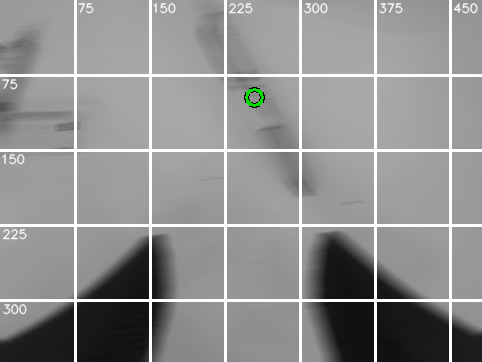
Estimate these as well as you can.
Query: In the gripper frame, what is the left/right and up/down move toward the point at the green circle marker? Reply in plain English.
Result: The offset is 1.3 cm to the right and 1.4 cm up.
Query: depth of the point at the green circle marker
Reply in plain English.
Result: Around 24.6 cm.
